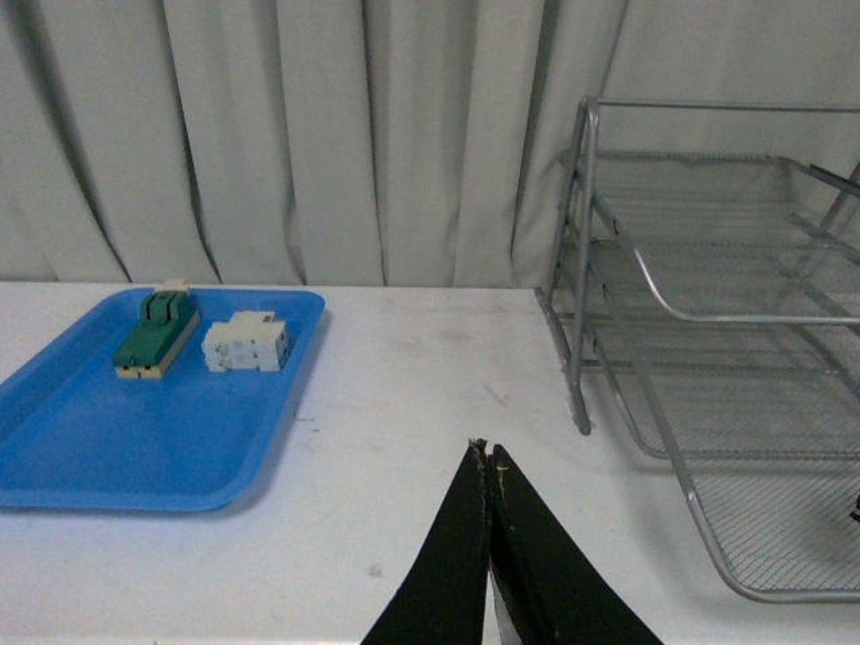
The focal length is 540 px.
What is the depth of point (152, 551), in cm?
37.8
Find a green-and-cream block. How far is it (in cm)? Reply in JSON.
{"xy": [153, 337], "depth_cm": 56.3}
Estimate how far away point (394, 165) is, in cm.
62.6
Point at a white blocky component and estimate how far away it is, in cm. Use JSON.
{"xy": [247, 343], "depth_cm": 55.0}
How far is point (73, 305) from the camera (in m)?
0.686
